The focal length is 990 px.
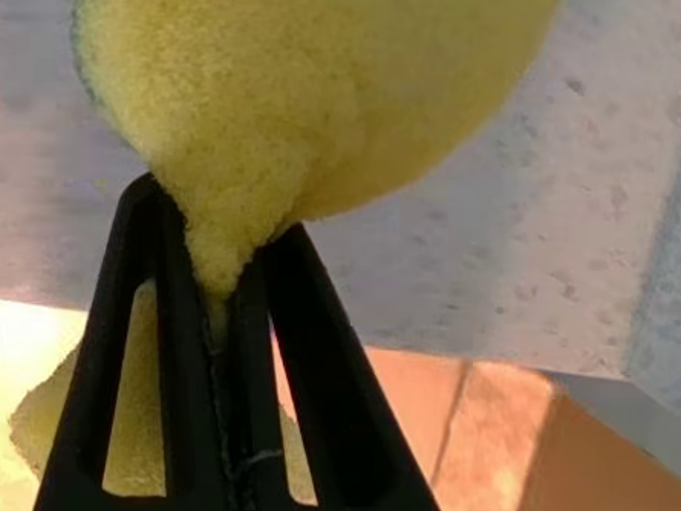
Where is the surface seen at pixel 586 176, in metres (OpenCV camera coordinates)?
(0.050, -0.017, 0.224)

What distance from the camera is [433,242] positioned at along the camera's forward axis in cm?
21.4

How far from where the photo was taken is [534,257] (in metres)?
0.224

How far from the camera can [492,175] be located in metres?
0.216

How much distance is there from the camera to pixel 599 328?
23.4 centimetres

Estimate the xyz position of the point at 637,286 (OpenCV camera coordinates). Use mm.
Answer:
(62, 7, 234)

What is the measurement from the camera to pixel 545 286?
22.7cm

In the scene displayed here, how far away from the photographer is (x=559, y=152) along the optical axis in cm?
22.0

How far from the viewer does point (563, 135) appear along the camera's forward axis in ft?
0.721

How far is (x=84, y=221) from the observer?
184 millimetres

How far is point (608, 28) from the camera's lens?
217 millimetres
